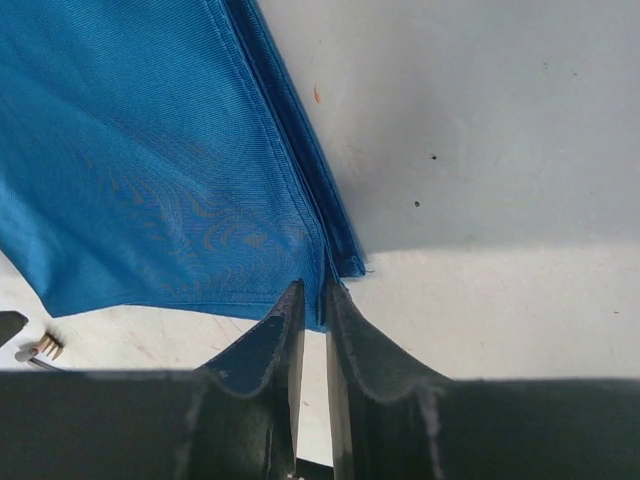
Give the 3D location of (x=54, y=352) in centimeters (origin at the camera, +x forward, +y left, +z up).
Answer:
(44.9, 28.0, -11.8)

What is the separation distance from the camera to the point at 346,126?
0.419 ft

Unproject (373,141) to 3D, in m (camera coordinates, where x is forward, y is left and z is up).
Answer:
(0.126, -0.016, 0.029)

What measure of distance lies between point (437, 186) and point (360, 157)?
0.025 meters

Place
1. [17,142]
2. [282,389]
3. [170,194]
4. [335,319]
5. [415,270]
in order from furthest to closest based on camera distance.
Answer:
[17,142], [170,194], [415,270], [335,319], [282,389]

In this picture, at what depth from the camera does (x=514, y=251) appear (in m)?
0.127

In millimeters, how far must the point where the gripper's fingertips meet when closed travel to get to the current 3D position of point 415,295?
37

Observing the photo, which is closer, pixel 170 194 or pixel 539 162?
pixel 539 162

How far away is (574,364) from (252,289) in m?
0.125

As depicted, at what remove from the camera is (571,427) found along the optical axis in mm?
31

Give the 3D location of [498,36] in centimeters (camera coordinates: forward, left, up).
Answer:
(9.6, -4.0, 4.6)

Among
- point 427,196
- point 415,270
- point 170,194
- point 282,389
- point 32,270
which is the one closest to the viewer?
point 282,389

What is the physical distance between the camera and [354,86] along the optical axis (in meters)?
0.119

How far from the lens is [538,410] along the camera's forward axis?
32 millimetres

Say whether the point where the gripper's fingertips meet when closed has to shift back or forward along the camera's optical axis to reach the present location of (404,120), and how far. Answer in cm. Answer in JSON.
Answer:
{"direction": "back", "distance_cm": 3.1}

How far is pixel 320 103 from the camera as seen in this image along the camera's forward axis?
0.417 feet

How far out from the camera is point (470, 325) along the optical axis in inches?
6.03

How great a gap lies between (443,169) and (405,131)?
0.050ft

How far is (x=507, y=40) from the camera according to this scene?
0.313 ft

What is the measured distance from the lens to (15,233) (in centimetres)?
25.9

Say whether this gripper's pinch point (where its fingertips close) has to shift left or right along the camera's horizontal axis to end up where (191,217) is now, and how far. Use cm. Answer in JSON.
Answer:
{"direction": "left", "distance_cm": 5.2}

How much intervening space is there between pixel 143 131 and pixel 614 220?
15.8 centimetres

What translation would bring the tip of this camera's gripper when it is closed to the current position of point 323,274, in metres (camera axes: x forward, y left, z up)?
(0.008, -0.003, 0.004)

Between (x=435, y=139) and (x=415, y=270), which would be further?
(x=415, y=270)

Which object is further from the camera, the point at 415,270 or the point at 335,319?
the point at 415,270
